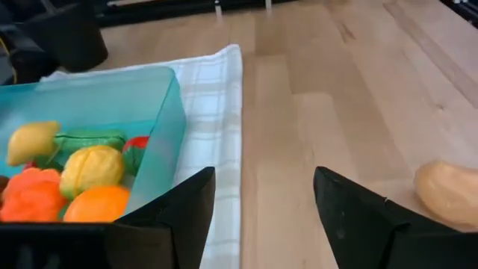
Gripper-frame vertical error to the tan potato seen at (445, 180)? 0.033 metres down
How much approach distance remains between the fingertips and the tan potato seen at (445, 180)? 0.056 metres
Which way to the tan potato seen at (445, 180) from the tool tip, left or right? right
